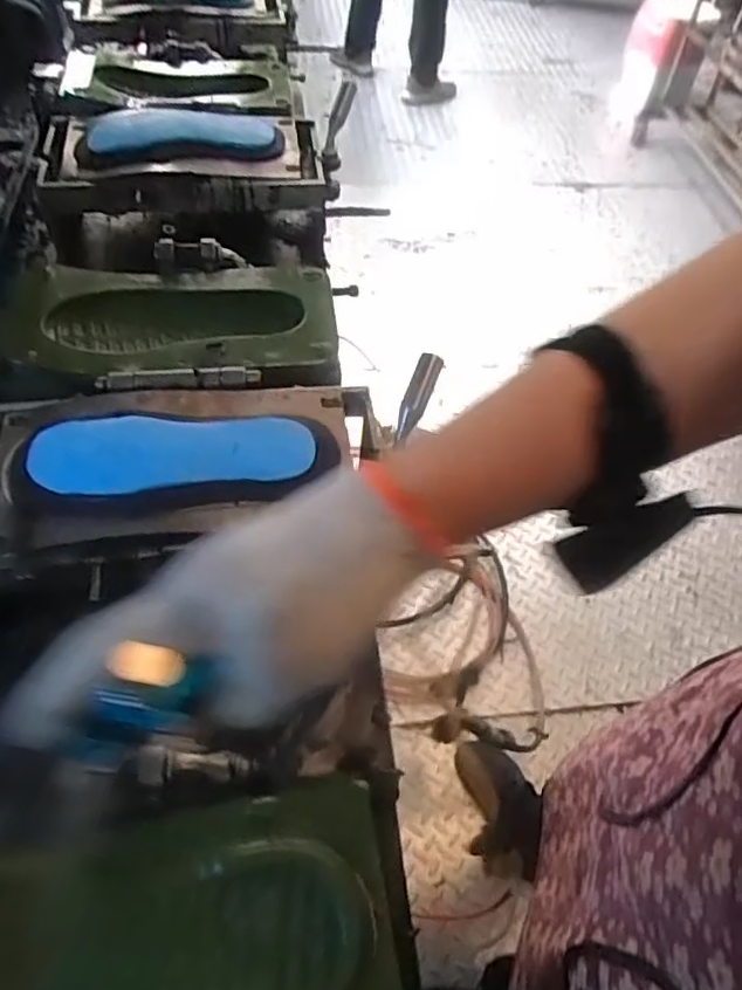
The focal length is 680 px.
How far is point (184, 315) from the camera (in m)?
0.74
